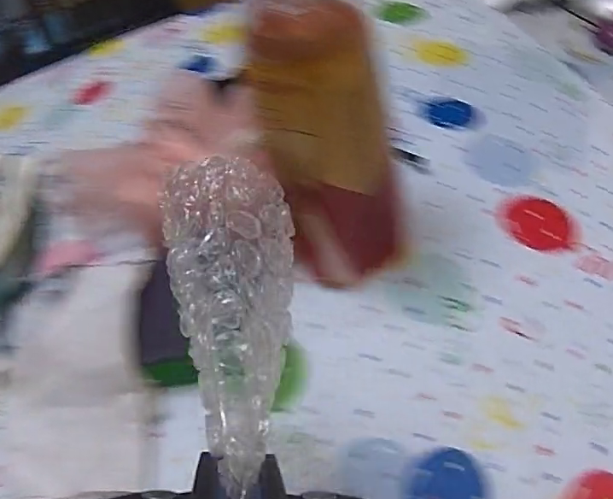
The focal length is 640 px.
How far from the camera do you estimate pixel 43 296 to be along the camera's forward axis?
0.40 meters

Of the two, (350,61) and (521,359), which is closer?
(350,61)

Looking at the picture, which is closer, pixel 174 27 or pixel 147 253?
pixel 147 253

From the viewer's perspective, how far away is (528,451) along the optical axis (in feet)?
0.89

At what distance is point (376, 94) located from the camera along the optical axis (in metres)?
0.29

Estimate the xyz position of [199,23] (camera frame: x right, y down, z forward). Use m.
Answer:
(-0.110, -0.246, 0.654)

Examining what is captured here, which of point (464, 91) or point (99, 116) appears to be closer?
point (464, 91)

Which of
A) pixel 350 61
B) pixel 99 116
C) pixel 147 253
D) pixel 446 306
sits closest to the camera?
pixel 350 61

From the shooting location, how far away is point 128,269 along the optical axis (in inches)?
13.80

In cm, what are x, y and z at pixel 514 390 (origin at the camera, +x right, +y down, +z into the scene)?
(10.3, 6.6, 29.5)

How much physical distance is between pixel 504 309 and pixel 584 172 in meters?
0.13

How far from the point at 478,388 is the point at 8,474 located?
0.828 ft

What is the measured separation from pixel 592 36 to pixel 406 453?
42.5 cm

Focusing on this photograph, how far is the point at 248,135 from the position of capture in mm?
336

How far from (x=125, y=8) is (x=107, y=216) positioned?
1.46m

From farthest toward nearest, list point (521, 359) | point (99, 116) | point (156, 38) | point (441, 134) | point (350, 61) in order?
point (156, 38) → point (99, 116) → point (441, 134) → point (521, 359) → point (350, 61)

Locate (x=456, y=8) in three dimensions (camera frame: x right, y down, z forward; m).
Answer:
(0.147, -0.234, 0.576)

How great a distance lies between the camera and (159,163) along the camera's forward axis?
33.8 cm

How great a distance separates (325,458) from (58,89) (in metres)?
0.51

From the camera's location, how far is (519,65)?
0.49m

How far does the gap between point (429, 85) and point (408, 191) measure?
0.418 ft

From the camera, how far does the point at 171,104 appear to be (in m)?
0.36

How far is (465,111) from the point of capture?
457 mm
